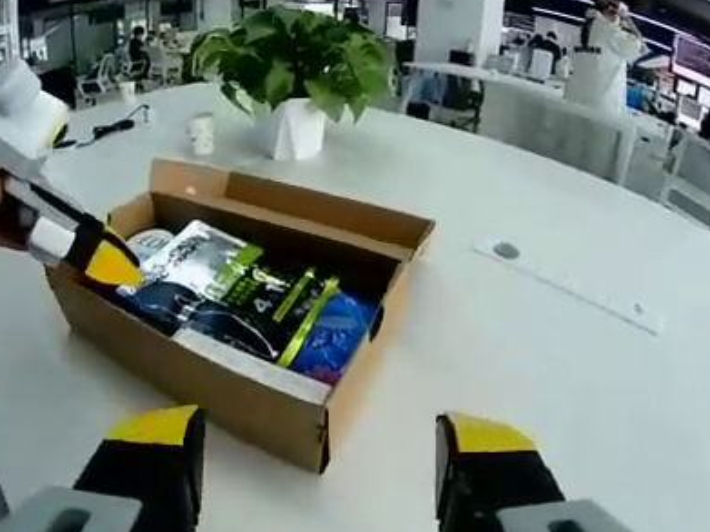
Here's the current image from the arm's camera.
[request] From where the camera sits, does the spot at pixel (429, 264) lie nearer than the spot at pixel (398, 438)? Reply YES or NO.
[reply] NO
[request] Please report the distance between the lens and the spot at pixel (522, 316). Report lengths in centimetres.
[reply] 39 cm
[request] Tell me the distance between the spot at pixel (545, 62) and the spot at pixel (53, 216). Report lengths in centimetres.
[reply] 559 cm
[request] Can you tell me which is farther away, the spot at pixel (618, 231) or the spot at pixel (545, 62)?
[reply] the spot at pixel (545, 62)
